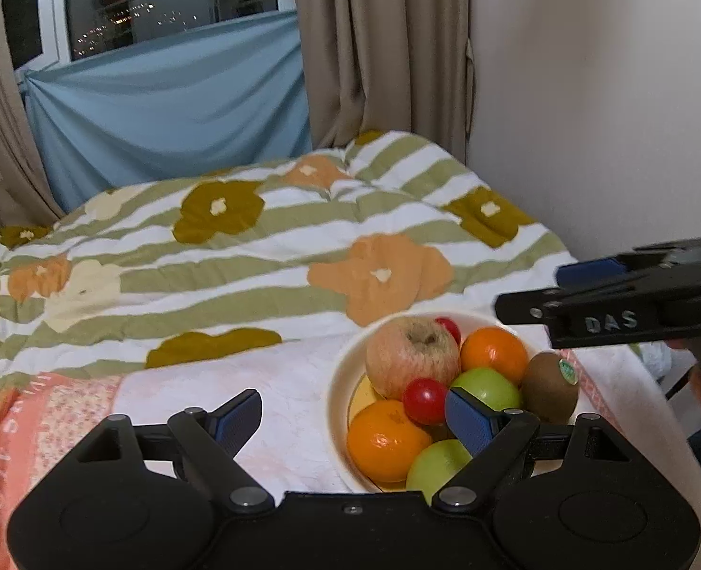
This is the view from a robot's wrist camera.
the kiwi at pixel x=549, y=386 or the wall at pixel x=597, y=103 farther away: the wall
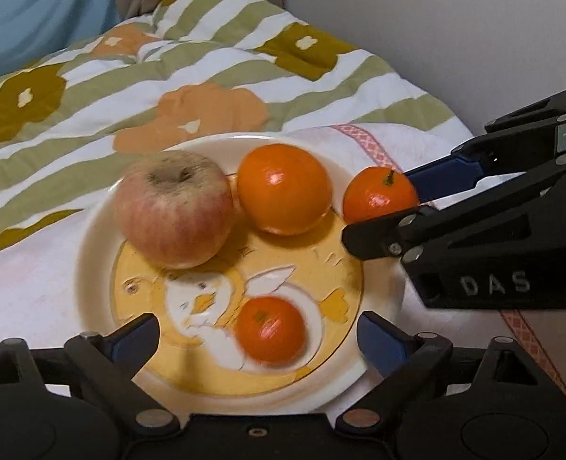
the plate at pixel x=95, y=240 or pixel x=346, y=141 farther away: pixel x=346, y=141
